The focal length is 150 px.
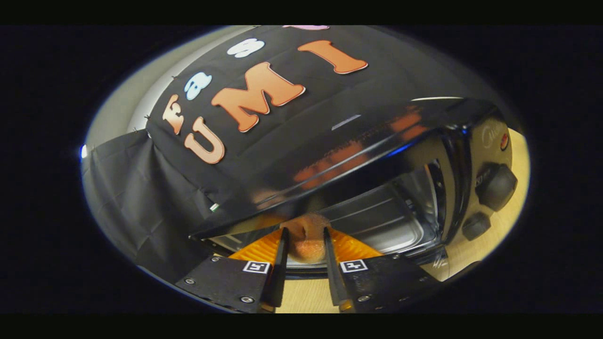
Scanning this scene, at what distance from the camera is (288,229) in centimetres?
13.8

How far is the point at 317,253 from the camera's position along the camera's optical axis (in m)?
0.118

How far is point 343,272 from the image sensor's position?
0.063 meters

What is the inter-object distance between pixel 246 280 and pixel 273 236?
0.069 meters

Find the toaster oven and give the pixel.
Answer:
(377,155)

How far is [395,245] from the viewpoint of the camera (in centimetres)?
12.8

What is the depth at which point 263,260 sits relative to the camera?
0.086 metres

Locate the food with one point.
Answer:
[306, 241]

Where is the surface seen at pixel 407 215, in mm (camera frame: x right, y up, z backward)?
(115, -52, -143)

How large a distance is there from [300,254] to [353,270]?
0.068 meters

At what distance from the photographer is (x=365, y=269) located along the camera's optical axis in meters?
0.063

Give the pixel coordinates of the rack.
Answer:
[377,226]

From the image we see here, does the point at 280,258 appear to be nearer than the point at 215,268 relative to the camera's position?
No

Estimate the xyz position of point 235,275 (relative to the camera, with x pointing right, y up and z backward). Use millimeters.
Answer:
(-37, -59, -57)

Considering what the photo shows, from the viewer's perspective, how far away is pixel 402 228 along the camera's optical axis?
138mm

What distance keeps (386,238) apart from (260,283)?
147 millimetres

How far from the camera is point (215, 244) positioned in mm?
196
